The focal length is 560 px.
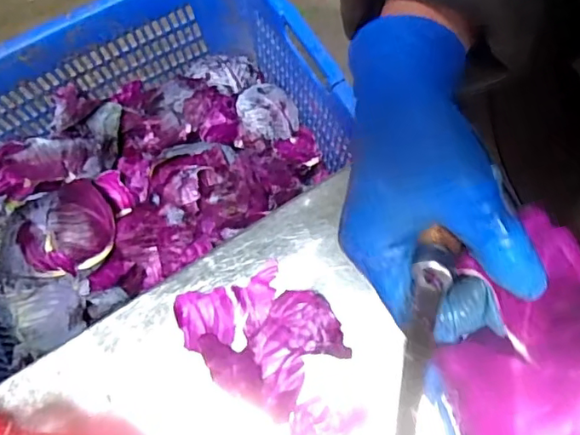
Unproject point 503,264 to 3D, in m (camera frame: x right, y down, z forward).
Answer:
(0.086, 0.018, 0.223)

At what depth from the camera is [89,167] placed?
82.3 centimetres

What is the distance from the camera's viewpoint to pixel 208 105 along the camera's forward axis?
2.703 feet

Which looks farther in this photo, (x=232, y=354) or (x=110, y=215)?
(x=110, y=215)

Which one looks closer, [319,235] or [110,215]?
[319,235]

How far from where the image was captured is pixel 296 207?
1.438ft

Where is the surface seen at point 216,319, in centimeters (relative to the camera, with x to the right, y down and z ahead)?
(-5.1, 7.1, 41.3)

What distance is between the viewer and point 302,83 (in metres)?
0.795

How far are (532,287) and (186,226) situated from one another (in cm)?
60.5

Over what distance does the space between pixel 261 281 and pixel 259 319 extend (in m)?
0.027

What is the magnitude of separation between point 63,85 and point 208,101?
231 mm

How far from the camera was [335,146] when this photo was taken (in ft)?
2.598

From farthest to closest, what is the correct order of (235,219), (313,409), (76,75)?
(76,75) > (235,219) > (313,409)

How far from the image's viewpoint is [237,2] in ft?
2.774

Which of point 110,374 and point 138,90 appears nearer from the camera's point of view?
point 110,374

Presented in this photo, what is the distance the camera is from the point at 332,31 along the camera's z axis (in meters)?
1.294

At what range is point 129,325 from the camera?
0.422 meters

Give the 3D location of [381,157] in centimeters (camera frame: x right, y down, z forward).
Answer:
(4.1, -2.7, 24.5)

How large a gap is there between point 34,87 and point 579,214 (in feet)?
2.590

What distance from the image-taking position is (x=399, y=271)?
0.238 meters

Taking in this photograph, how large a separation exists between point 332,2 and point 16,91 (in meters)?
0.782

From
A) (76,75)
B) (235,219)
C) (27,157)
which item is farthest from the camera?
(27,157)

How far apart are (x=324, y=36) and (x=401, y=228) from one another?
3.771 ft
